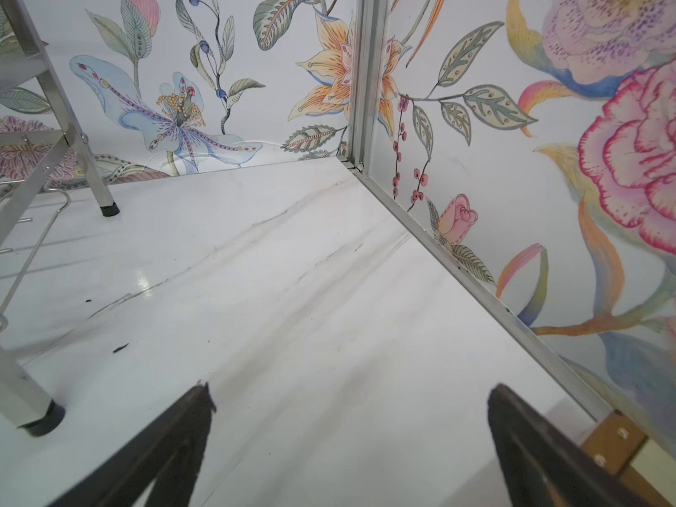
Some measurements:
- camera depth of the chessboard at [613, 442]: 15 centimeters
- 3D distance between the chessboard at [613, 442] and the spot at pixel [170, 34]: 56 centimeters
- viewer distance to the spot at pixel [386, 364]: 21 centimeters
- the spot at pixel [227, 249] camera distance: 30 centimeters
